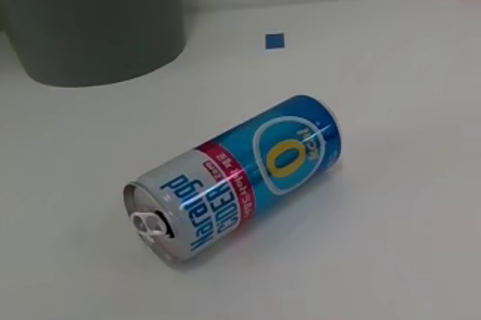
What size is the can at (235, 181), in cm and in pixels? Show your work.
Real span ~ 13.6 cm
Opposite edges: (137, 233), (336, 129)
Span in pixels = sqrt((336 - 137)**2 + (233 - 129)**2) = 225 px
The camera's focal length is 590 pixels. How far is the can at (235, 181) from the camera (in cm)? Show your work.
Depth = focal length * real span / span in pixels = 590 * 13.6 / 225 = 35.7 cm
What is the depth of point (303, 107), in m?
0.37
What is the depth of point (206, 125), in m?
0.46
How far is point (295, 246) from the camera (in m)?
0.34
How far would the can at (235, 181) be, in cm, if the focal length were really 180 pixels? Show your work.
Depth = focal length * real span / span in pixels = 180 * 13.6 / 225 = 10.9 cm
